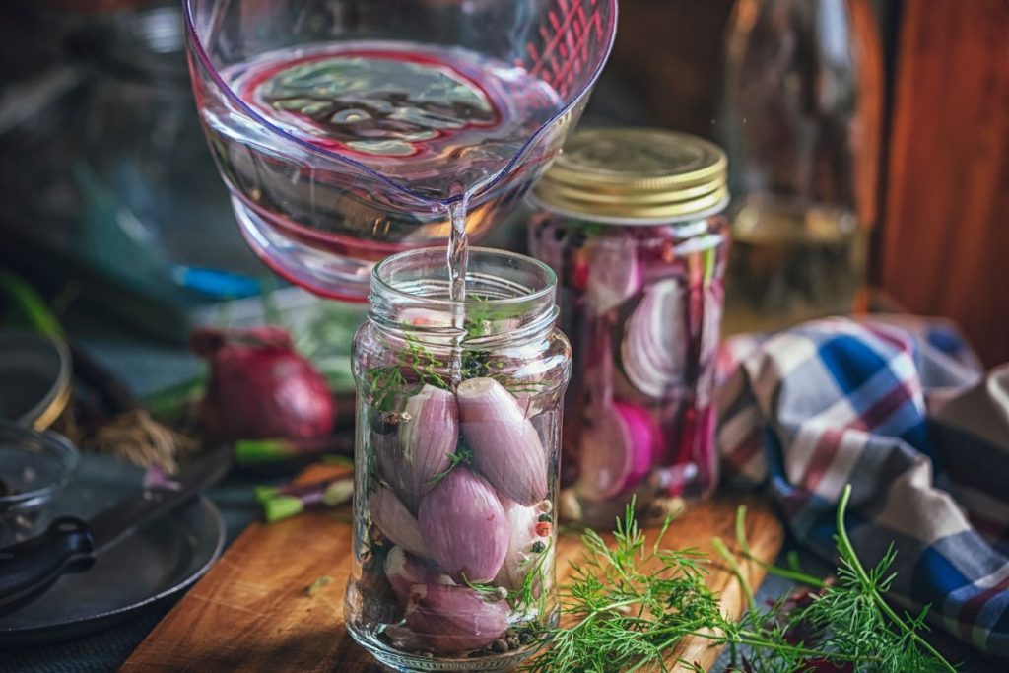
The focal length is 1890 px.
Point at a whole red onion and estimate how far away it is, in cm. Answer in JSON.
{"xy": [260, 386], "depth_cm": 88.3}
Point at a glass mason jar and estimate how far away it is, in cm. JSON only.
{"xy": [636, 313], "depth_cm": 79.1}
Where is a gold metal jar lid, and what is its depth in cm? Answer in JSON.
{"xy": [636, 176], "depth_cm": 78.6}
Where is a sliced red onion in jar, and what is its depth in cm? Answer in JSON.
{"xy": [656, 340], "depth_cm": 80.1}
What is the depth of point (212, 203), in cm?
109.9
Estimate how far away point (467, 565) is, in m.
0.68
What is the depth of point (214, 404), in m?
0.89
